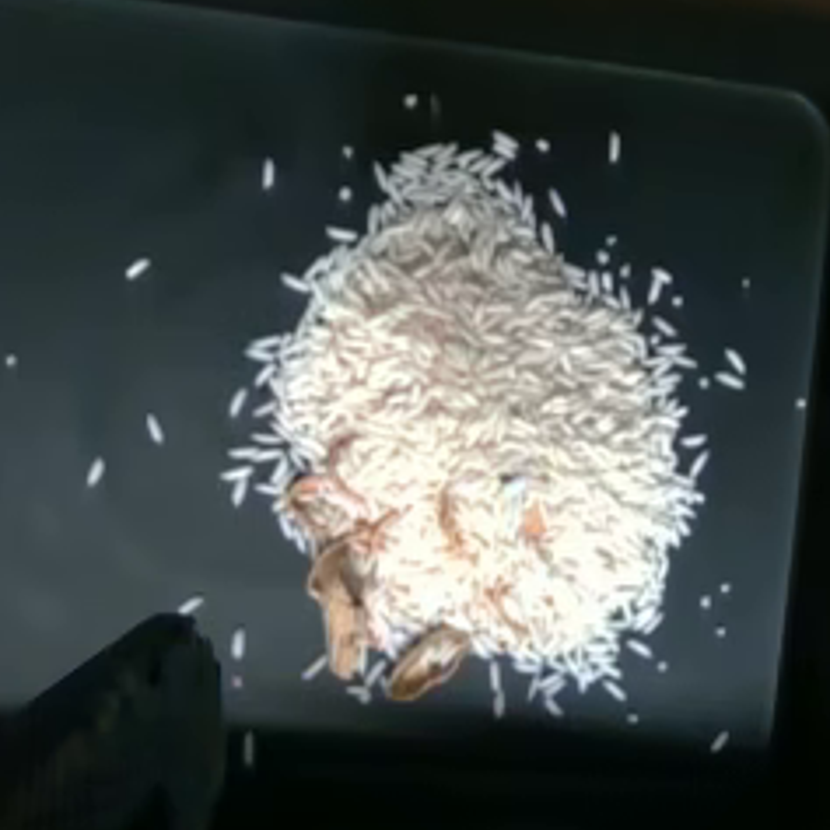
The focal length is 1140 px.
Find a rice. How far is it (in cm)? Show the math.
Pixel: (481, 429)
Opposite edges: (334, 245), (620, 643)
Span in the image = √((620 - 334)² + (643 - 245)²) = 490 px
Physical span ≈ 11.3 cm
Distance = focal length × physical span / span in the image = 1140 × 11.3 / 490 = 26.3 cm
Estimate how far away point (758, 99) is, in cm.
27.0
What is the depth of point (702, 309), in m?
0.27
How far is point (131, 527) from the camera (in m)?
0.25
